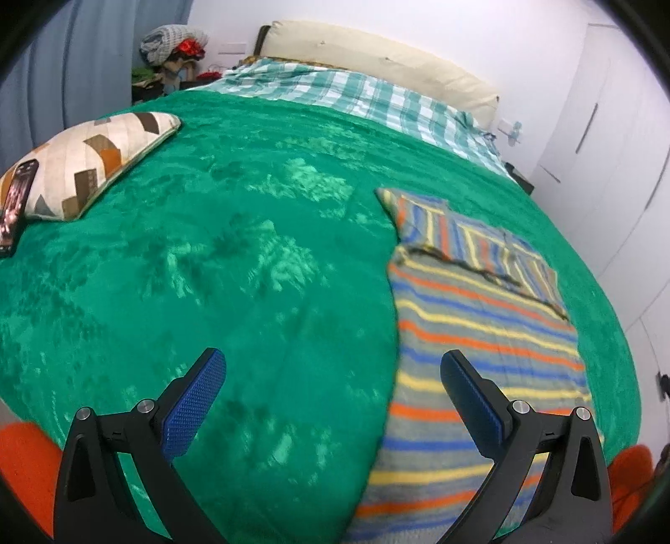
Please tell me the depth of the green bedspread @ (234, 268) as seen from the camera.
Approximately 21.6 centimeters
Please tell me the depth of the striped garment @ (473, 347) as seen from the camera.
Approximately 22.1 centimeters
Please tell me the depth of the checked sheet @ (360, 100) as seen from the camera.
Approximately 108.2 centimeters
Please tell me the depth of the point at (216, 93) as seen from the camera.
Approximately 76.3 centimeters
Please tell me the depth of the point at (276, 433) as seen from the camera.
Approximately 13.7 centimeters
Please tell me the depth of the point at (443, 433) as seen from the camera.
Approximately 15.7 centimeters
